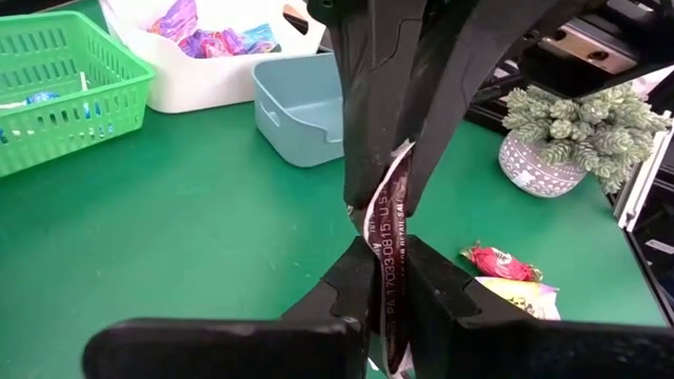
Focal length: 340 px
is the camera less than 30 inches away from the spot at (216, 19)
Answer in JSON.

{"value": true}

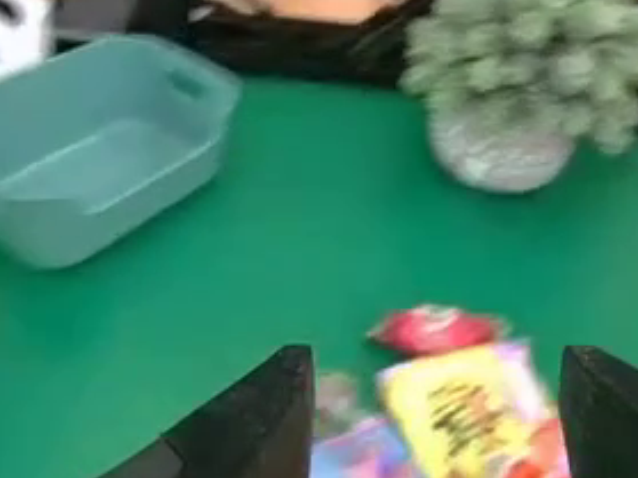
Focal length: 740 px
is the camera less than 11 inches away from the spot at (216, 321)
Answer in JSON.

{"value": false}

